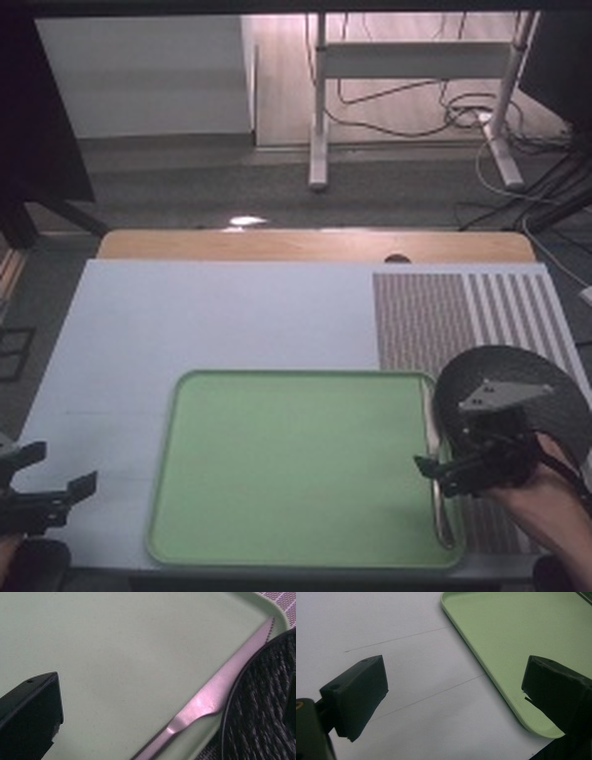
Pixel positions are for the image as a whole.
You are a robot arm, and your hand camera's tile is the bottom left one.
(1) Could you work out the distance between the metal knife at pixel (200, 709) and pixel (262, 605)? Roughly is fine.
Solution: 0.11 m
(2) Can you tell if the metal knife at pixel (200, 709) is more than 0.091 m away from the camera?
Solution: yes
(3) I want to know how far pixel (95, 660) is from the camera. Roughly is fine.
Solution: 0.19 m
